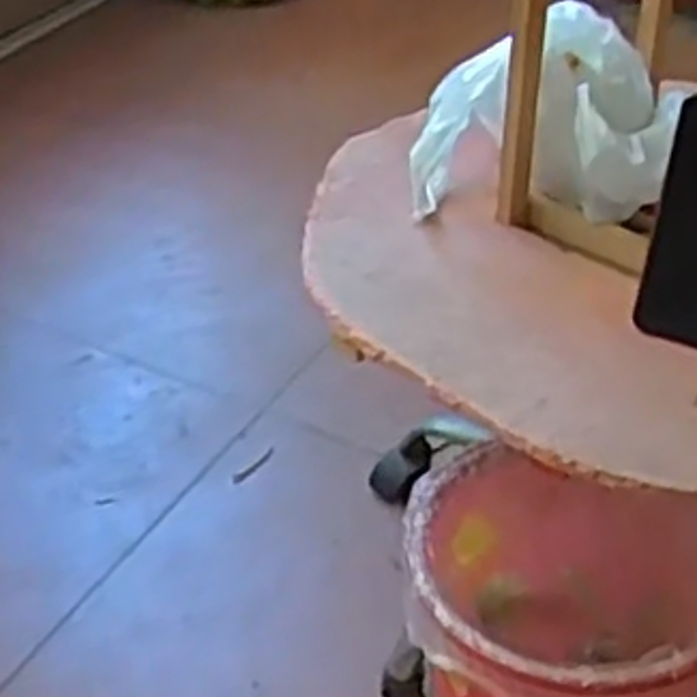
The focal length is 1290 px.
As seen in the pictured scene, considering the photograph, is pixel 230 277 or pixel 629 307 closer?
pixel 629 307

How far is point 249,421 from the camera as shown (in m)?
1.373

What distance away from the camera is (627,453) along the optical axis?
0.775 m

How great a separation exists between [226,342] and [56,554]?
328mm

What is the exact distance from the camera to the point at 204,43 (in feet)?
7.106

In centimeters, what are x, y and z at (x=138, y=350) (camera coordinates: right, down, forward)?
(-23.2, 0.2, 145.8)

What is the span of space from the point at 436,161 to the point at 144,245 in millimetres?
782

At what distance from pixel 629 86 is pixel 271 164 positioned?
0.954m

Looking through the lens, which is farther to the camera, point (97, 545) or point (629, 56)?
point (97, 545)

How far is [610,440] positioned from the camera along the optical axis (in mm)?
778

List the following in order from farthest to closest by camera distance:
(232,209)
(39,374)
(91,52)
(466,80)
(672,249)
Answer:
1. (91,52)
2. (232,209)
3. (39,374)
4. (466,80)
5. (672,249)

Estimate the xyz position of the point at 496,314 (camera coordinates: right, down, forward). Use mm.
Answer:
(99, -23, 862)

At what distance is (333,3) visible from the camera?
7.121 feet

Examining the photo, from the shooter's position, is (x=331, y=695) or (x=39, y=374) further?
(x=39, y=374)

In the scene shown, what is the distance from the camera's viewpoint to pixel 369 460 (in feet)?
4.351

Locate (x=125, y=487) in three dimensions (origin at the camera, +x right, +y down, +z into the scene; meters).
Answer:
(-0.220, 0.138, 1.306)

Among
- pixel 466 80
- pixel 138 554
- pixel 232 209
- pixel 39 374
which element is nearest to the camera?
pixel 466 80

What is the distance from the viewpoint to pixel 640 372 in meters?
0.812

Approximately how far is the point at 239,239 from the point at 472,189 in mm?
694

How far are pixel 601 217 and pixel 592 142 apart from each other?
97 mm

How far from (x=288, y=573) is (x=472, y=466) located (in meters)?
0.308

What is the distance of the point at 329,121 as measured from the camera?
2134mm

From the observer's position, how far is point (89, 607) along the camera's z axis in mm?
1200
